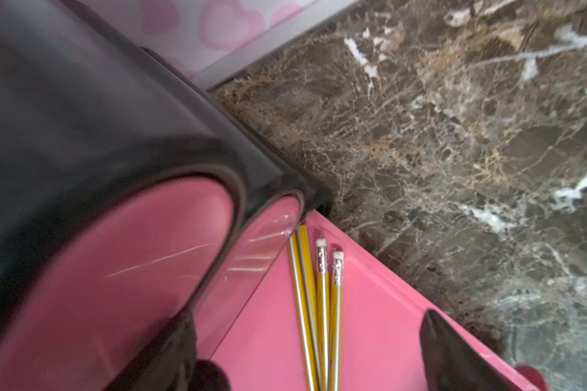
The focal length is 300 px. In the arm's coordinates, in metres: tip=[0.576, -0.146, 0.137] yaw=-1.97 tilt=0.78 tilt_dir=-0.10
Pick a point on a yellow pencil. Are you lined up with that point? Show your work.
Yellow pencil: at (293, 260)
Spot straight below the gripper: (352, 284)
Offset right in the image ≈ -0.039 m
Offset up in the image ≈ 0.014 m
Image right, in the arm's axes = (cos(yaw), sin(yaw)) = (cos(-1.97), sin(-1.97)) = (-0.389, -0.921)
Image up, in the arm's axes = (-sin(yaw), cos(yaw)) = (0.921, -0.389)
Move = offset right · image right + offset up · image up = -0.039 · (-0.389, -0.921) + 0.014 · (0.921, -0.389) = (0.028, 0.030) m
Goal = tip + move = (0.576, -0.146) + (0.028, 0.030) = (0.604, -0.116) m
Distance to move = √(0.028² + 0.030²) = 0.041 m
Lined up (within 0.02 m)? 0.041 ≥ 0.02, so no
